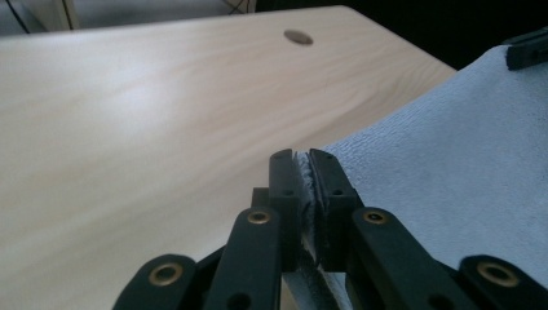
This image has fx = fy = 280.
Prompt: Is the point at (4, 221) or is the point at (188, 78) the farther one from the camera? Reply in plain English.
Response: The point at (188, 78), it's more distant.

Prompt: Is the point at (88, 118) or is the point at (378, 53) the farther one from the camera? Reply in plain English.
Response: The point at (378, 53), it's more distant.

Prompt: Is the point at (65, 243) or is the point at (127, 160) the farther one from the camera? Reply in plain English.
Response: The point at (127, 160), it's more distant.

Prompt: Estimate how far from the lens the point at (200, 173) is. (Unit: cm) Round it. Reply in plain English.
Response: 22 centimeters.

